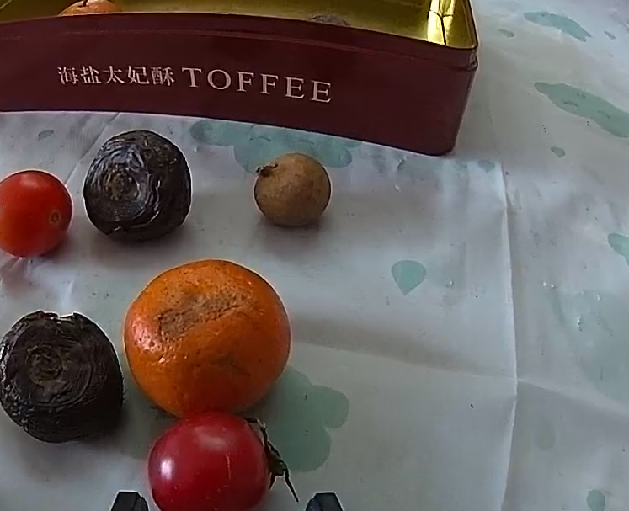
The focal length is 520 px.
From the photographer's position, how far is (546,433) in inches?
5.49

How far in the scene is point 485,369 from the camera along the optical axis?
0.497ft

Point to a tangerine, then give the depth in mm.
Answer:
(208, 334), 116 mm

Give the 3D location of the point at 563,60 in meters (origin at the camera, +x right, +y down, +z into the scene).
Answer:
(0.175, -0.144, 0.316)

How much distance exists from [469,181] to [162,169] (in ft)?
0.398

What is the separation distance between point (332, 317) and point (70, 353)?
7.8cm

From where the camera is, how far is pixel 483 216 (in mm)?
195

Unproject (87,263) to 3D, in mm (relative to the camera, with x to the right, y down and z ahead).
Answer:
(-76, 1, 164)

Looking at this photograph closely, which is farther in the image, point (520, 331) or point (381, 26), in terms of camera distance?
point (381, 26)

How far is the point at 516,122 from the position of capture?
246 mm

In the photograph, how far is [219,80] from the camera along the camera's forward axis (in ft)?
0.681

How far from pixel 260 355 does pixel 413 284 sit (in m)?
0.069

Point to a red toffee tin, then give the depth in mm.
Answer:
[220,77], 205 mm

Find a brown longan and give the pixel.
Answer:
(290,190)

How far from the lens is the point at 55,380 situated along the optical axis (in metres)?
0.116

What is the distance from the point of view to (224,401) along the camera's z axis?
117mm

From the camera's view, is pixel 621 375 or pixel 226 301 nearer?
pixel 226 301

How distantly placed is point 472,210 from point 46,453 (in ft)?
0.559

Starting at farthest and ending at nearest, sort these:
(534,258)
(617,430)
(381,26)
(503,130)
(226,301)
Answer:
(381,26), (503,130), (534,258), (617,430), (226,301)

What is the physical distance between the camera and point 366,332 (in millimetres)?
156
